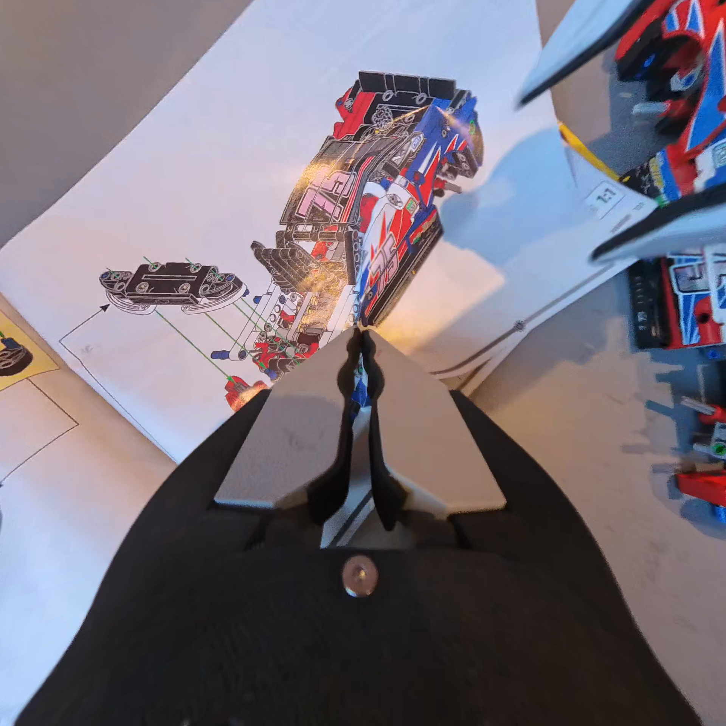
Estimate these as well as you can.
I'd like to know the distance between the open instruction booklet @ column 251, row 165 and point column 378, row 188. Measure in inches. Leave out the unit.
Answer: 2.6
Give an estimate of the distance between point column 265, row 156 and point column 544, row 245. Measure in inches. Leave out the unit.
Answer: 6.0
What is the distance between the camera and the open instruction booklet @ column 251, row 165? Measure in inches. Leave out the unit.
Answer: 6.1
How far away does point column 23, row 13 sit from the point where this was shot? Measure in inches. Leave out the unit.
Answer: 6.2
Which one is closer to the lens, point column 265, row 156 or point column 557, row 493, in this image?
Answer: point column 557, row 493
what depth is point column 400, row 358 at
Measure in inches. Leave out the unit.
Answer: 4.4
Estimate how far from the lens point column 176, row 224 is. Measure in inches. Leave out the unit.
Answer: 5.6
